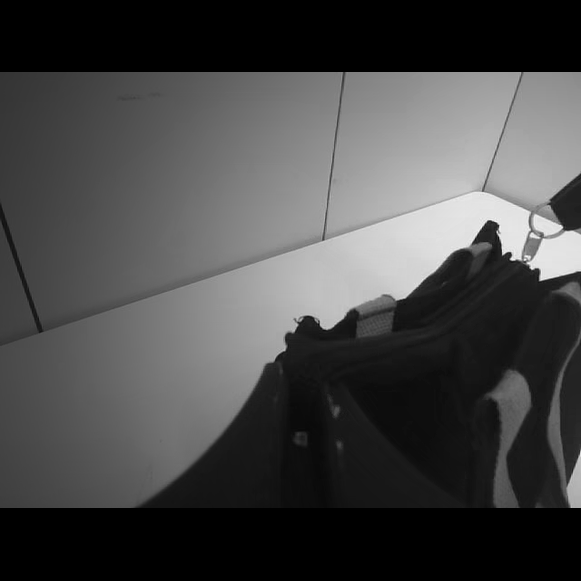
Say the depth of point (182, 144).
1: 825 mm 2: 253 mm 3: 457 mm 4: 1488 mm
3: 457 mm
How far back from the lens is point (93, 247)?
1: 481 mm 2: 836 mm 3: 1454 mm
1: 481 mm
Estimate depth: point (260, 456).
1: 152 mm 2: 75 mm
2: 75 mm
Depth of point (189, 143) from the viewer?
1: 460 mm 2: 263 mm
1: 460 mm
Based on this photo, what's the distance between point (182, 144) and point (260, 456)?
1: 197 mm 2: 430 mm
2: 430 mm
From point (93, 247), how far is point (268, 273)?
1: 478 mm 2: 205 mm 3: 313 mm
2: 205 mm
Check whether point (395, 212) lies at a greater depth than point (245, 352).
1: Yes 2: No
1: Yes
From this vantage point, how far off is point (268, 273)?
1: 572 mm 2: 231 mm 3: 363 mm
1: 572 mm
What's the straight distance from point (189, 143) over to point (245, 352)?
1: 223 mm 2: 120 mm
1: 223 mm
